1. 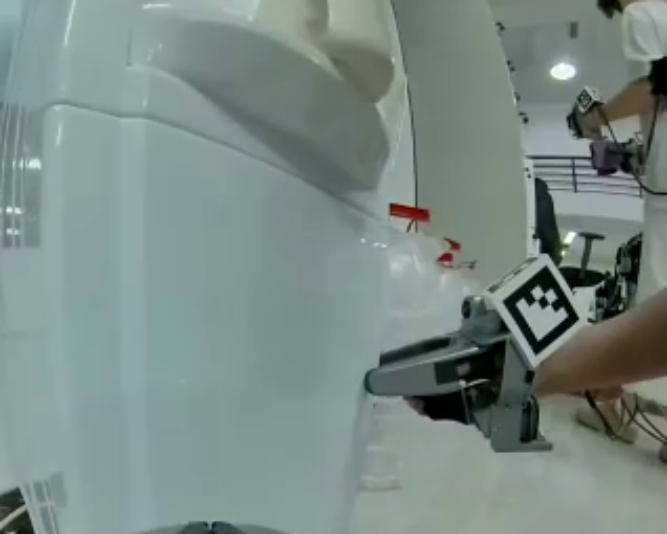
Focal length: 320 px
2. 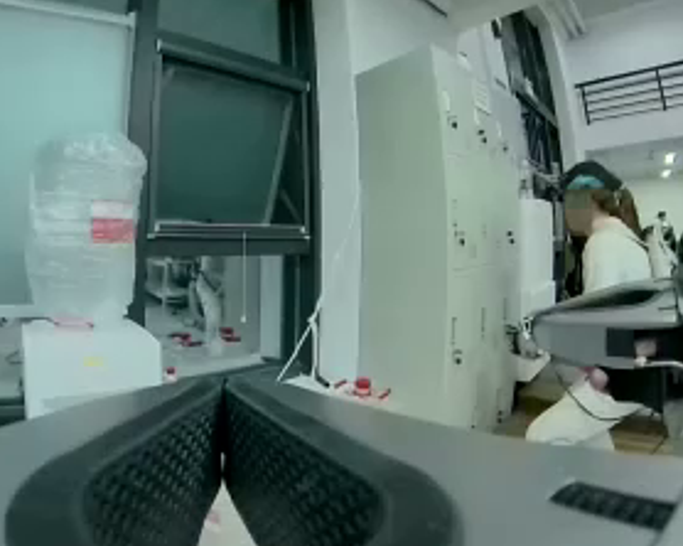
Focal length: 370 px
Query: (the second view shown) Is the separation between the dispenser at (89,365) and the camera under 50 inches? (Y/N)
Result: Y
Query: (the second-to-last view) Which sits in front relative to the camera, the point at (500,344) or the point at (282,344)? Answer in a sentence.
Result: The nearer to the camera, of the point at (500,344) and the point at (282,344), is the point at (282,344).
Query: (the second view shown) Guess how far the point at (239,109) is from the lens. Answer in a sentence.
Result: The range from the camera to the point at (239,109) is 64.1 inches.
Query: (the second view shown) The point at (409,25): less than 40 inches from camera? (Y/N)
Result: N
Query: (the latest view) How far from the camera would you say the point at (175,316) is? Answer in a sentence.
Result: The distance from the camera to the point at (175,316) is 66.6 inches.
